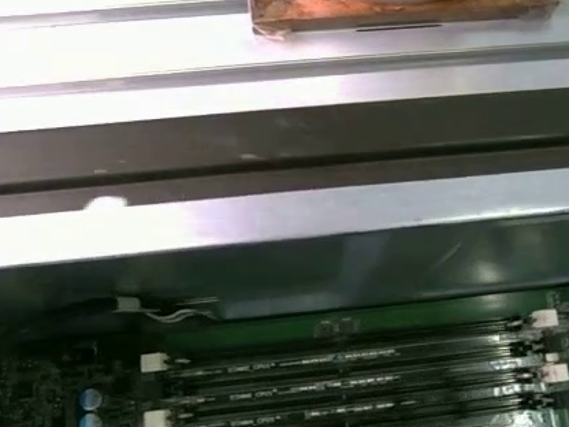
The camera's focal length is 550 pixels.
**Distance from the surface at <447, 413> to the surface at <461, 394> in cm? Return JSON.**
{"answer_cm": 0.9}

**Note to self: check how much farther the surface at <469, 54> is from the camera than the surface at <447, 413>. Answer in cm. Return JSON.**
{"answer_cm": 7.4}

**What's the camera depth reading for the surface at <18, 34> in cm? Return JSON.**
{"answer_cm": 28.5}

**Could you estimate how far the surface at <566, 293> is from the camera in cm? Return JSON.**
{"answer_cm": 21.5}

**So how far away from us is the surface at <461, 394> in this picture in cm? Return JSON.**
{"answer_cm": 20.3}

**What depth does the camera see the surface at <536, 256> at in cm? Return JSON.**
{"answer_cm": 15.9}

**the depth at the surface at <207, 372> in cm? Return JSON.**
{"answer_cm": 20.9}

